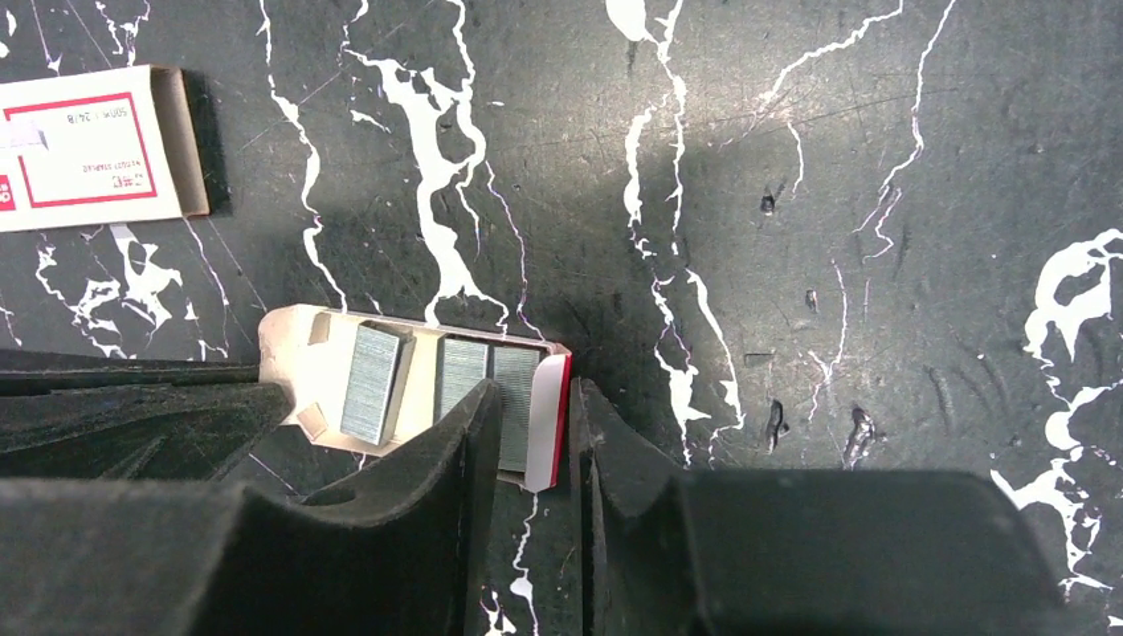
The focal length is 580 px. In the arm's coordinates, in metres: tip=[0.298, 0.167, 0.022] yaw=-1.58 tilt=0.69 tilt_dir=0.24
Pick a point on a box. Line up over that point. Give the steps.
Box: pixel (99, 153)
Going straight down, the gripper lands at: (534, 389)
Gap right in the image ≈ -0.118 m
Gap up in the image ≈ 0.062 m
Image right, in the arm's axes = (cos(yaw), sin(yaw)) = (cos(-1.58), sin(-1.58)) = (-0.009, -1.000)
Image up, in the arm's axes = (-sin(yaw), cos(yaw)) = (1.000, -0.009)
Move = gap right × image right + gap up × image up = -0.118 × (-0.009, -1.000) + 0.062 × (1.000, -0.009) = (0.063, 0.117) m
Goal = tip + move = (0.298, 0.167) + (0.063, 0.117) = (0.361, 0.284) m
Distance to move = √(0.063² + 0.117²) = 0.133 m
Already lined up (within 0.02 m)? 0.133 ≥ 0.02, so no
